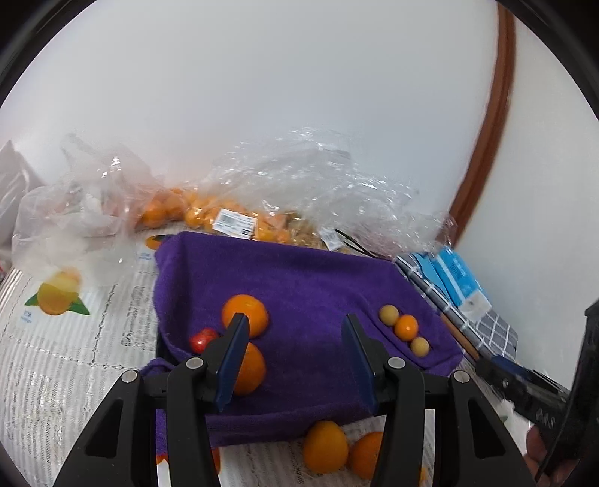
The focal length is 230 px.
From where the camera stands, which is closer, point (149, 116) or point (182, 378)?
point (182, 378)

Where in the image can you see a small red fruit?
(202, 339)

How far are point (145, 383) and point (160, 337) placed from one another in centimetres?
8.1

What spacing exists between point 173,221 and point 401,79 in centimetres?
53.7

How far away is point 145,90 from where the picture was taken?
24.1 cm

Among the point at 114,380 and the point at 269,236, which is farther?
the point at 269,236

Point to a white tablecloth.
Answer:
(67, 360)

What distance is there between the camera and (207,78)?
0.269 meters

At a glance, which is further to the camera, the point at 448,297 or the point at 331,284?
the point at 448,297

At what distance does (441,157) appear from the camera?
1.622ft

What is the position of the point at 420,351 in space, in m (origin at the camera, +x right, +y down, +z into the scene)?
(0.149, 0.109, 0.229)

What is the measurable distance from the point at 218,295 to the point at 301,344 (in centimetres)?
9.8

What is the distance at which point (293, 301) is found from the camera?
0.263 metres

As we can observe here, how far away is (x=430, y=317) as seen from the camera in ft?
0.915

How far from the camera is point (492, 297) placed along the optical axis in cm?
49.4

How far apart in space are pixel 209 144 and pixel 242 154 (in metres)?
0.061

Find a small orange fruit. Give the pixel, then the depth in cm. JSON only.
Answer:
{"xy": [406, 326], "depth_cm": 25.3}

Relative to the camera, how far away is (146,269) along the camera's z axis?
221mm

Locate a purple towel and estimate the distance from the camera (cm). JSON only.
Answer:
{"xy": [300, 277], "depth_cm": 30.5}

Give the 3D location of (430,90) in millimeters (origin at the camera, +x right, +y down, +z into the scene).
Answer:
(328, -412, 372)

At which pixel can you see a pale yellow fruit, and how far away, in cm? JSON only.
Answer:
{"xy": [389, 315], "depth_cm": 26.9}

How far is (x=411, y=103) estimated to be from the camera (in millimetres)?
386
